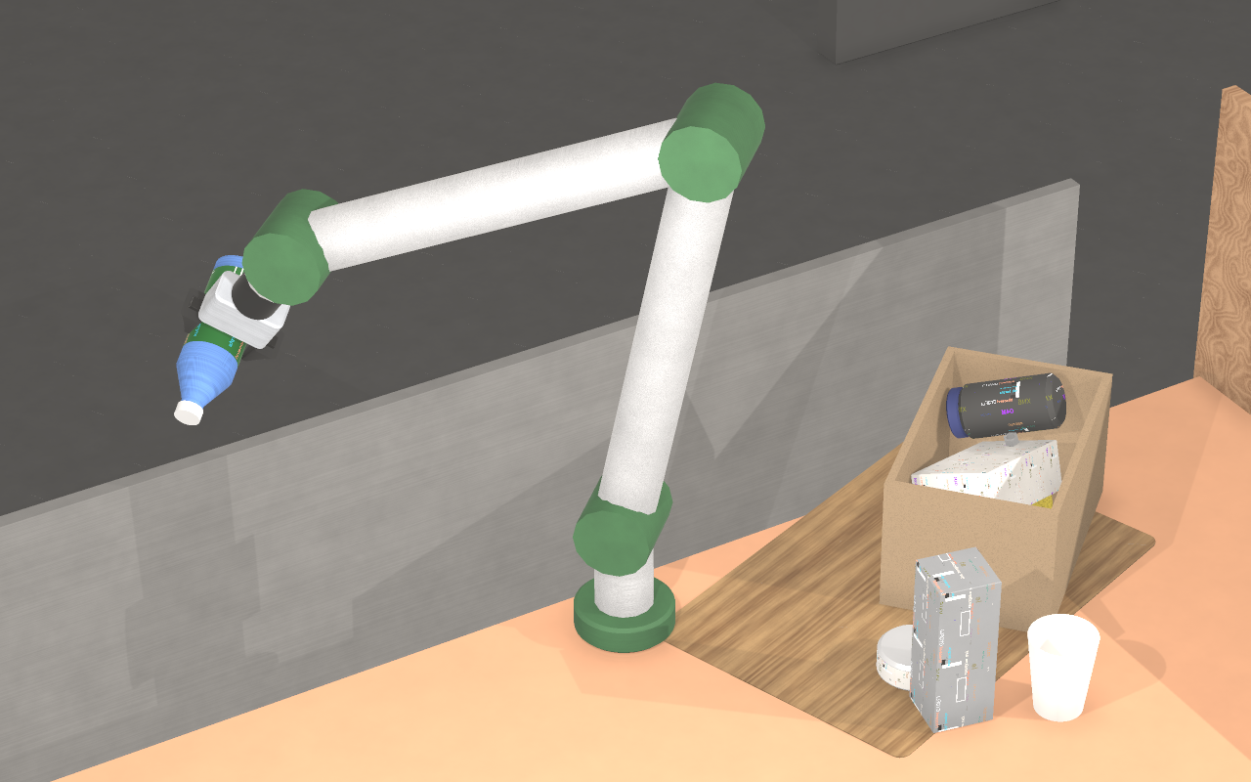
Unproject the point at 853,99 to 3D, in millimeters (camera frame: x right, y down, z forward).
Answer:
(451, -577, 6499)

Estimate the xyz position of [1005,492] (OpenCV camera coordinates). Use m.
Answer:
(0.436, 0.116, 3.774)

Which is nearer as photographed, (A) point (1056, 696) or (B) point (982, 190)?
(A) point (1056, 696)

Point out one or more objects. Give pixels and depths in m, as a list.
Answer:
- box (999, 471): 3.764 m
- jar (1007, 406): 3.865 m

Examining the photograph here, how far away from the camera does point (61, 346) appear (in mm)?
5780

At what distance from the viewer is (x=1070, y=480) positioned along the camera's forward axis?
3710mm

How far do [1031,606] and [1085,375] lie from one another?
0.32 metres

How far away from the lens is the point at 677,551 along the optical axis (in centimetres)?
430.2

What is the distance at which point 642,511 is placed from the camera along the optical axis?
3650 mm

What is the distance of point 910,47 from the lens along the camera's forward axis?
667.9cm

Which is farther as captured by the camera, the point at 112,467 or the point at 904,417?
the point at 112,467

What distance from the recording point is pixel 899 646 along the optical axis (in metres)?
3.68

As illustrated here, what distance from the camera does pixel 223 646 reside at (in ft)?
13.08

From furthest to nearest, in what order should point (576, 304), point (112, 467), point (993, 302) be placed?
point (576, 304)
point (112, 467)
point (993, 302)

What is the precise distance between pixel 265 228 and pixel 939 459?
937 mm

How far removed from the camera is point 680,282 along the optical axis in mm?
3459

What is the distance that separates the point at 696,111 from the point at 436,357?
2420 mm

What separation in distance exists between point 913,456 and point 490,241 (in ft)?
7.75
